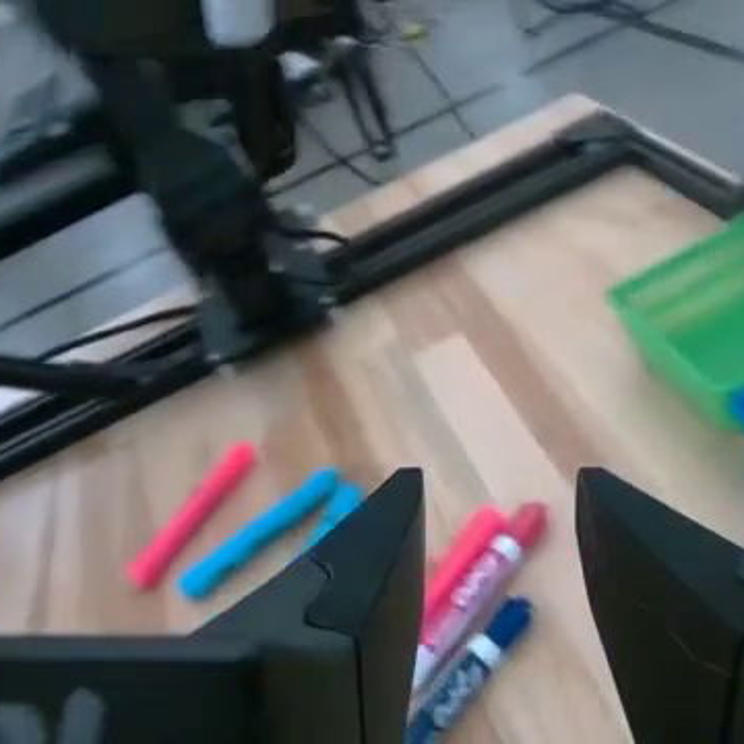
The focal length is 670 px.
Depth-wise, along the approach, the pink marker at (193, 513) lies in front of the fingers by 308 millimeters.
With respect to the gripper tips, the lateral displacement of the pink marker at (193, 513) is 182 millimeters to the left.
